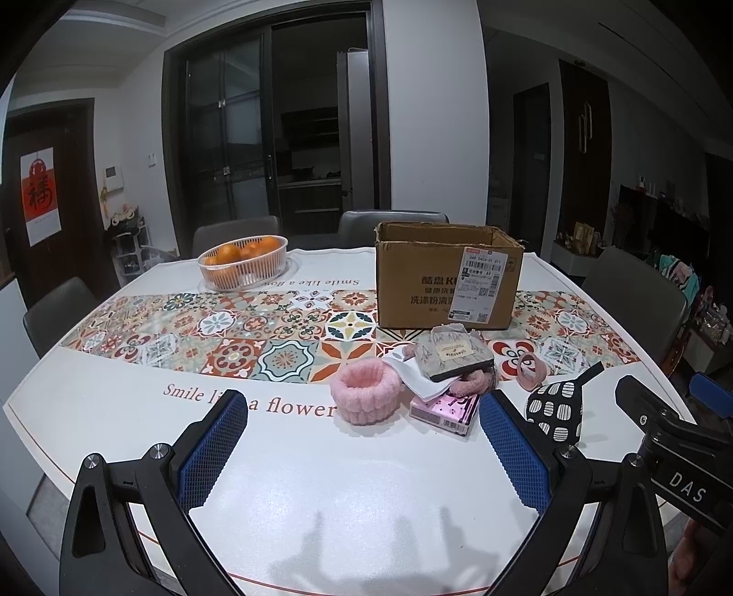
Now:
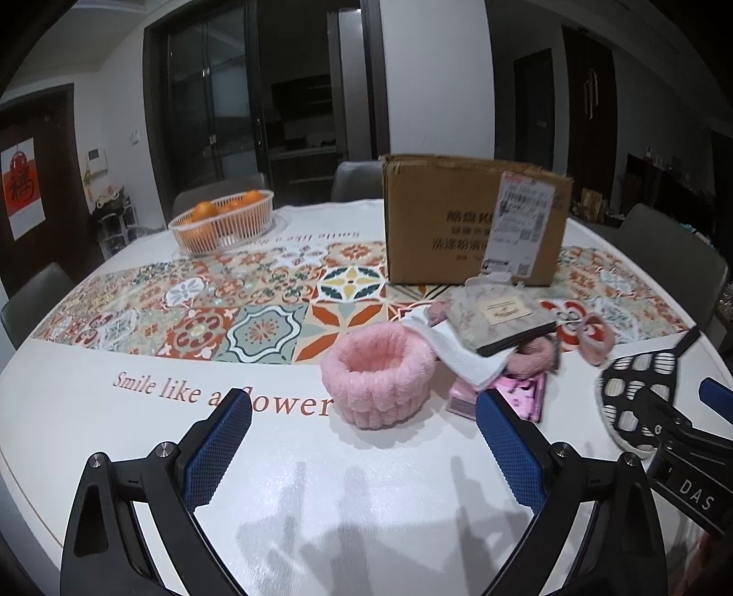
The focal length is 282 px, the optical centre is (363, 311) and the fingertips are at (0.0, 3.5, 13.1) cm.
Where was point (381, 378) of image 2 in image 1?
[366, 391]
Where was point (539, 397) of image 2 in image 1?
[470, 409]
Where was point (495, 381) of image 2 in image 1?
[439, 397]
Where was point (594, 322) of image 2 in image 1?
[529, 359]
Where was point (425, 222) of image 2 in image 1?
[405, 284]
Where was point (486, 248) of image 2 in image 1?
[451, 302]
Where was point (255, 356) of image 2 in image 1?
[281, 377]
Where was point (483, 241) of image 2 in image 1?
[449, 297]
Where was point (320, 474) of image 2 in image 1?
[327, 452]
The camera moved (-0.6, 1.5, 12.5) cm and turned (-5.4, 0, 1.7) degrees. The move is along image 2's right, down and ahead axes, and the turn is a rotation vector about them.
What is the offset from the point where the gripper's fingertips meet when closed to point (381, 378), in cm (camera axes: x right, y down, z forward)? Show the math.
In image 1: (366, 391)
Lens distortion: too large to triangulate
Estimated depth ≈ 17.1 cm
Right of the camera = (x − centre x) × depth ÷ focal length = (381 − 363) × 17.1 ÷ 282 = 1.1 cm
Down from the camera = (y − centre y) × depth ÷ focal length = (378 − 311) × 17.1 ÷ 282 = 4.1 cm
Offset = (right, down, depth) − fingertips = (1.1, 4.1, 17.1) − (0.0, 3.5, 13.1) = (1.1, 0.6, 4.0) cm
Is that point where the fingertips would close? no
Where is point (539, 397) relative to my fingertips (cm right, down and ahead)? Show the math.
In image 1: (470, 409)
Lens distortion: too large to triangulate
Estimated depth ≈ 17.0 cm
Right of the camera ≈ 12.9 cm
Down from the camera ≈ 6.2 cm
Offset = (right, down, depth) − fingertips = (12.9, 6.2, 17.0) − (0.0, 3.5, 13.1) = (12.9, 2.7, 3.9) cm
Is that point where the fingertips would close? no
